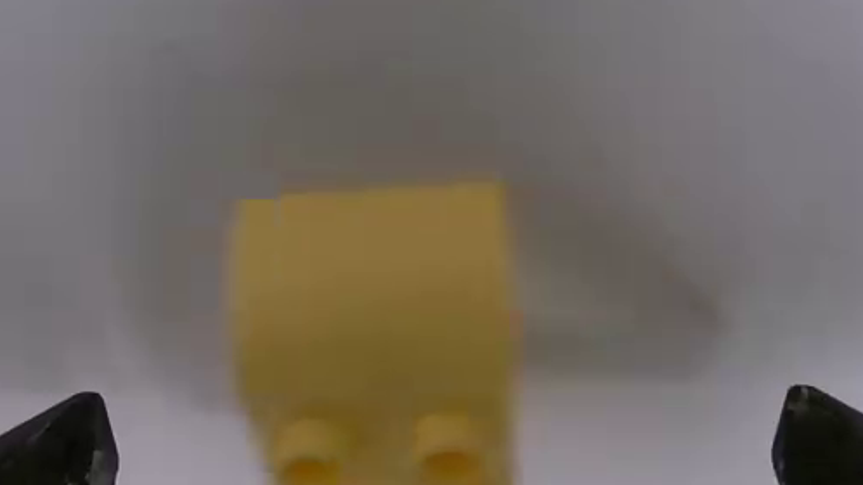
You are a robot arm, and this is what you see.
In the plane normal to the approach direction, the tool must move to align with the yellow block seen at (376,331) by 0.8cm left and 2.3cm up.
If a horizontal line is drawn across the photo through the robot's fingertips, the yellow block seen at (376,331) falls above it.
